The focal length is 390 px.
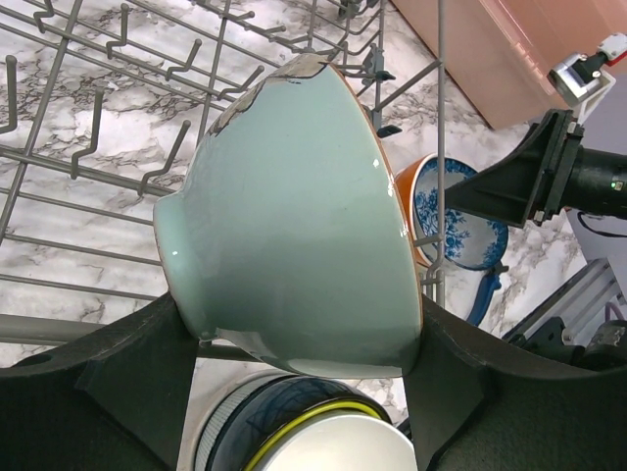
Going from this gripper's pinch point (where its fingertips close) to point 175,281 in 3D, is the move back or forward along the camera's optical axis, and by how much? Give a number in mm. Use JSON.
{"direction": "back", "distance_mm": 38}

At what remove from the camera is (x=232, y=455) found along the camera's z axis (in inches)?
7.98

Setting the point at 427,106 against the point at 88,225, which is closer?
the point at 88,225

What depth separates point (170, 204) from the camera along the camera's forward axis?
0.12 m

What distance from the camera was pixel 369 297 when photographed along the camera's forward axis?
0.10 metres

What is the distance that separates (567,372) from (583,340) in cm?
67.4

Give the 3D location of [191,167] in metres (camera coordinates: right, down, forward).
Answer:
(-0.040, -0.023, 0.123)

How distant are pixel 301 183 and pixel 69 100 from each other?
0.31 m

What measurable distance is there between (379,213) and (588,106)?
36.0 cm

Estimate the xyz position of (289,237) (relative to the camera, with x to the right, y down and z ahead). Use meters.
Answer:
(-0.007, -0.001, 0.097)

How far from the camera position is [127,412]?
8.6cm

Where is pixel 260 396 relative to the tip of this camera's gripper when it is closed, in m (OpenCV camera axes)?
(-0.027, 0.075, 0.079)

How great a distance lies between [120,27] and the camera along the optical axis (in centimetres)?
34.4

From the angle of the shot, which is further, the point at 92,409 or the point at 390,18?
the point at 390,18

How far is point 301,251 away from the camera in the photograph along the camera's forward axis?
9.7 centimetres

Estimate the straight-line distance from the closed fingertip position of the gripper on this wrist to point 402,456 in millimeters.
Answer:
145

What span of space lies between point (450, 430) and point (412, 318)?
27mm

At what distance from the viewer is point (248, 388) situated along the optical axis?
0.25 metres

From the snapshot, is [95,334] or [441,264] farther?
[441,264]

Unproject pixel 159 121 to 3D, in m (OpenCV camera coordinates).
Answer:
(-0.142, -0.107, 0.343)

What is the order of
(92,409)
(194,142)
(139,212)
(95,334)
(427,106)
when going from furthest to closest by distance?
(427,106)
(194,142)
(139,212)
(95,334)
(92,409)

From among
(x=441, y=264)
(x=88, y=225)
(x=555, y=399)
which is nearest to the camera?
(x=555, y=399)

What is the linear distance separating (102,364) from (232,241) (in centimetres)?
4.2

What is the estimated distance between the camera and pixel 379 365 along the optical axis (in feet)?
0.35

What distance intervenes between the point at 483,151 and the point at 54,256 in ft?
1.85

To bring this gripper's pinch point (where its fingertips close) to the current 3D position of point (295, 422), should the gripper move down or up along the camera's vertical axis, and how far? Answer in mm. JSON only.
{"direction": "down", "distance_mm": 78}

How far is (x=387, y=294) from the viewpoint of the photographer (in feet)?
0.32
